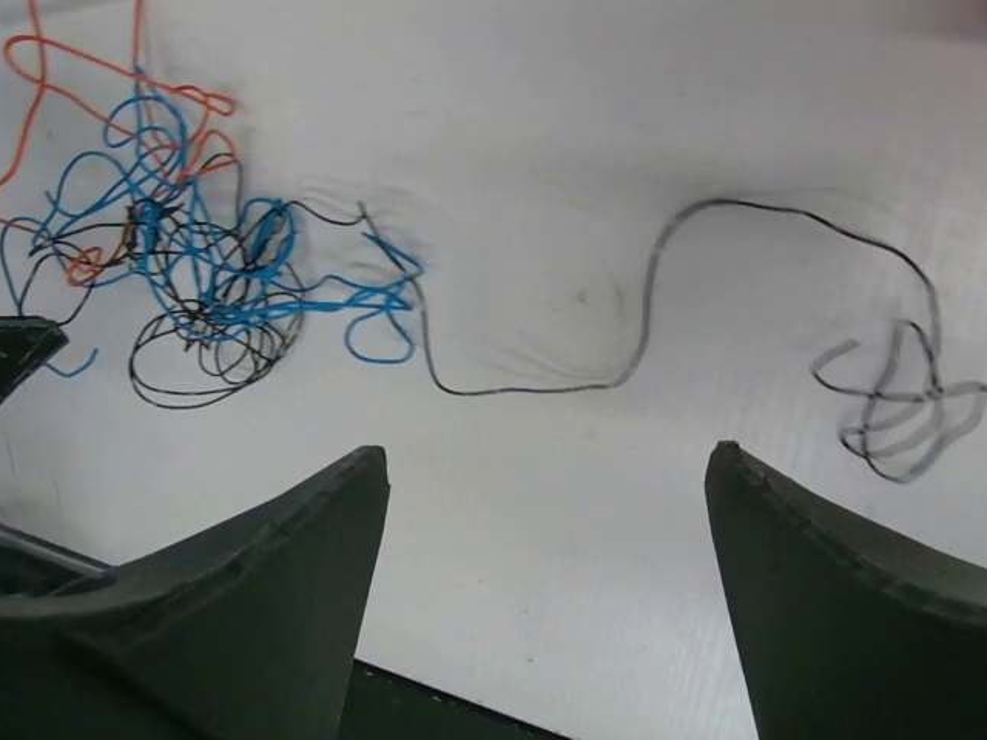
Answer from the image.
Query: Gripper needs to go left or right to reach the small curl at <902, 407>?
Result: Going by the photo, right.
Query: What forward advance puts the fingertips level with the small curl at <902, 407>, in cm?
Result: Approximately 6.3 centimetres.
